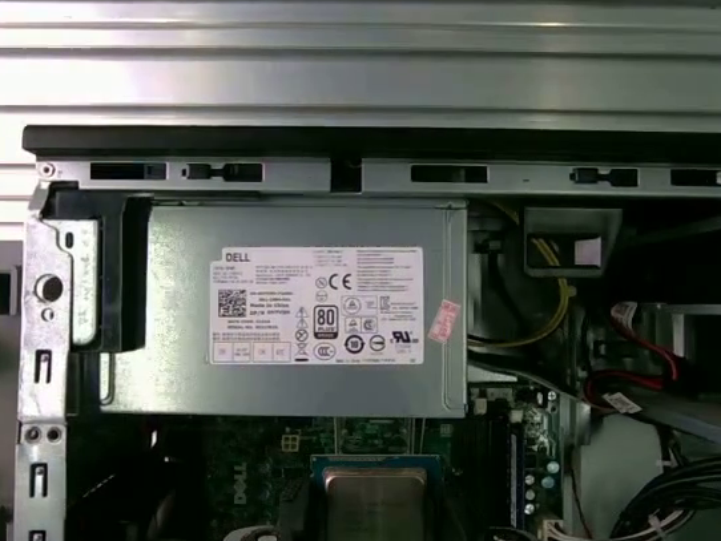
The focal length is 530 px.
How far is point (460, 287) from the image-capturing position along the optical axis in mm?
193

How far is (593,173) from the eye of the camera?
187mm

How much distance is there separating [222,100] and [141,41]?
0.069m

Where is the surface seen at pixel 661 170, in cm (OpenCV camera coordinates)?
(10.7, -3.5, 18.9)

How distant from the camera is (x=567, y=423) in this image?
341 mm

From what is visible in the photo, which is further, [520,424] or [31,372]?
[520,424]

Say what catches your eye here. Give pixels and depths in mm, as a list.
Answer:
- cpu (375, 523): 147 mm
- power supply (307, 306): 191 mm

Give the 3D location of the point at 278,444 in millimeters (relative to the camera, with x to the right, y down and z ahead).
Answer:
(-52, 110, 325)

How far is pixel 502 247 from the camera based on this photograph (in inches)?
13.69

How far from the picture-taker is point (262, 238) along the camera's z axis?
0.629 ft

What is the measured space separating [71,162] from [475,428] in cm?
26.4

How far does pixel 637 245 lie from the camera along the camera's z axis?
28.5 cm

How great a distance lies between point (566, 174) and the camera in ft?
0.616

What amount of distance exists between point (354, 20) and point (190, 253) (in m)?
0.247

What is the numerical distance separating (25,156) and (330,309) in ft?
0.929

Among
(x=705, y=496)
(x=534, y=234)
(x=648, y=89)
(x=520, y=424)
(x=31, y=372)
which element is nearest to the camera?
(x=31, y=372)

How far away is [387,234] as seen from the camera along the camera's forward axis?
193mm

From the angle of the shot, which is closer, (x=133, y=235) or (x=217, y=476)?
(x=133, y=235)
